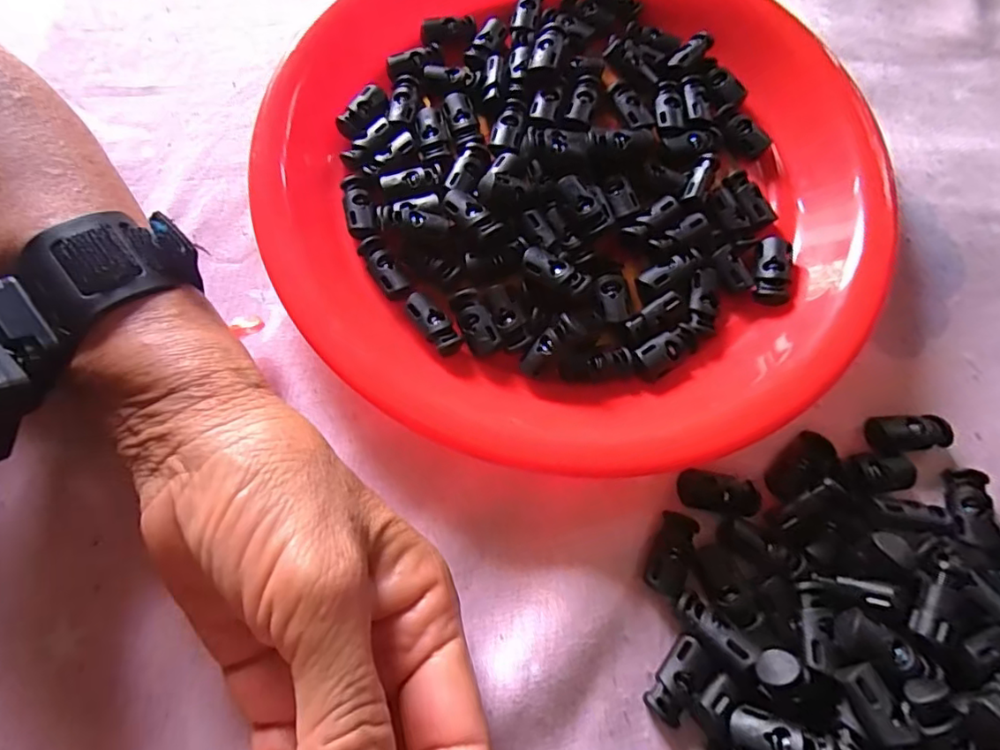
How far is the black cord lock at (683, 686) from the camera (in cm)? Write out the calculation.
Edges: (703, 646), (655, 715)
True size ≈ 2.8 cm
Size in pixels = √((703 − 655)² + (715 − 646)²) = 84 px
Focal length ≈ 570 px
Distance = focal length × true size ÷ size in pixels = 570 × 2.8 ÷ 84 = 19.0 cm
